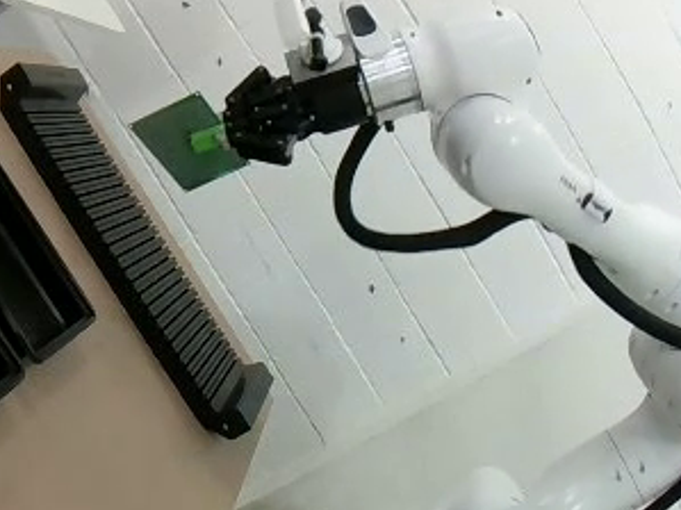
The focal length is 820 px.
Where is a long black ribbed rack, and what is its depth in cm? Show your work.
Pixel: (224, 392)
Edges: (21, 64), (251, 427)
Span in the image = √((251 - 21)² + (427 - 64)²) = 430 px
Actual span ≈ 47.5 cm
Depth = focal length × actual span / span in the image = 820 × 47.5 / 430 = 90.6 cm
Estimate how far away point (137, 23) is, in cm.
195.8
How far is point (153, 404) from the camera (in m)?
0.812
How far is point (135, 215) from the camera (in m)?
0.968
